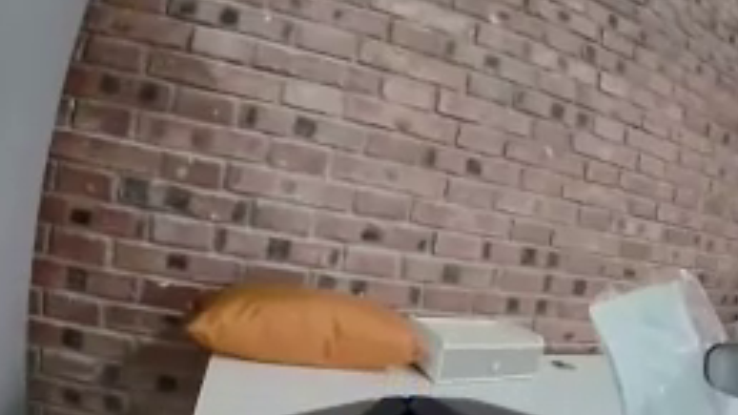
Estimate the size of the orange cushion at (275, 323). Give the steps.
Physical span ≈ 35.4 cm
Endpoints: (197, 314), (419, 342)
Apparent span = √((419 − 197)² + (342 − 314)²) = 224 px
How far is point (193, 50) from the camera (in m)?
0.723
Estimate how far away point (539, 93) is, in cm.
99.3
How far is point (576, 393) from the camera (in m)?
0.786
